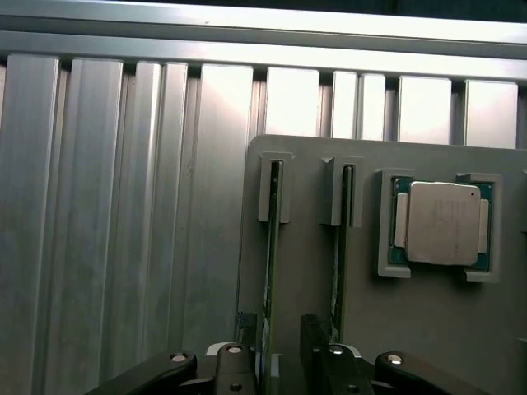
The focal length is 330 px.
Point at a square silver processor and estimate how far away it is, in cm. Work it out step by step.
Location: (443, 209)
Edges: (441, 264), (445, 183)
Size in pixels = √((445 - 441)² + (264 - 183)²) = 81 px
Physical size ≈ 4.3 cm
Distance = focal length × physical size / size in pixels = 330 × 4.3 / 81 = 17.5 cm
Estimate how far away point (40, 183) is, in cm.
19.5
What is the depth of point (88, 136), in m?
0.196
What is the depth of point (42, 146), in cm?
19.6
